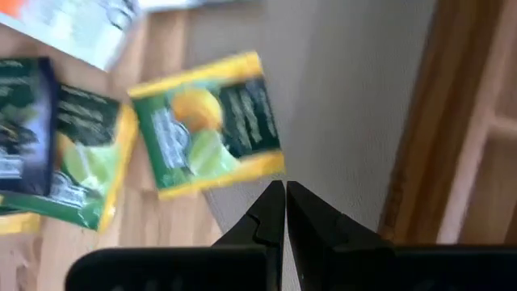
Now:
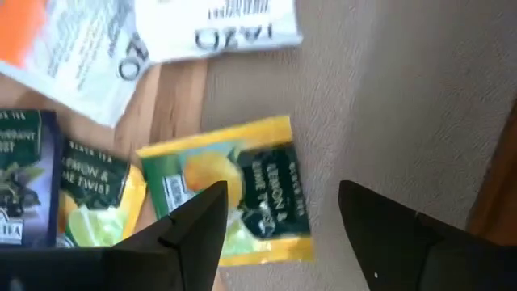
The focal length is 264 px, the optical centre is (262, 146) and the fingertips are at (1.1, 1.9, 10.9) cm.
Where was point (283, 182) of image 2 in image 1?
[256, 108]
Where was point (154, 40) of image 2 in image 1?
out of view
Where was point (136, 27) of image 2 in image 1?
out of view
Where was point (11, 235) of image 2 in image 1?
[11, 170]
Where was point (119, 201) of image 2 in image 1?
[112, 137]
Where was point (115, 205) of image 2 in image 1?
[108, 141]
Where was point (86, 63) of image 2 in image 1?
[79, 12]
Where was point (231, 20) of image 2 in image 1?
out of view
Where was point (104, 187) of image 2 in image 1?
[98, 125]
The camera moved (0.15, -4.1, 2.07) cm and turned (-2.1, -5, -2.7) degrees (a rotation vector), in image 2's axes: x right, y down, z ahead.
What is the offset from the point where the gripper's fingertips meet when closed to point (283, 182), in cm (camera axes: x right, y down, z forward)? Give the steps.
Match in image 1: (256, 108)
Lens distortion: small
Corrected for the turn = (256, 108) rotated by (2.1, 5, 2.7) degrees = (281, 98)
Disparity in y = 98 − 182 = -84 px
Pixels from centre = 98 − 146 = -48 px
Depth = (focal length × move down − pixels from centre × move ahead) ÷ disparity = (264 × (-4.1) − (-48) × 2.07) ÷ (-84) = (-1082.4 − (-99.36)) ÷ (-84) = -983.04 ÷ (-84) = 11.7 cm
Right of the camera = (x − centre x) × depth ÷ focal length = (283 − 262) × 11.7 ÷ 264 = 0.9 cm
Down from the camera = (y − centre y) × depth ÷ focal length = (182 − 146) × 11.7 ÷ 264 = 1.6 cm
From the fingertips = (right, down, depth) − fingertips = (0.9, 1.6, 11.7) − (1.1, 1.9, 10.9) = (-0.2, -0.3, 0.8) cm
Between the fingers? maybe
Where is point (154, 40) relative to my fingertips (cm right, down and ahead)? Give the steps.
Match in image 1: out of view, so can't triangulate
Depth by eye ≈ 11.3 cm
Right of the camera = (x − centre x) × depth ÷ focal length = (154 − 262) × 11.3 ÷ 264 = -4.6 cm
Down from the camera = (y − centre y) × depth ÷ focal length = (40 − 146) × 11.3 ÷ 264 = -4.5 cm
From the fingertips = (right, down, depth) − fingertips = (-4.6, -4.5, 11.3) − (1.1, 1.9, 10.9) = (-5.7, -6.4, 0.4) cm
Between the fingers? no
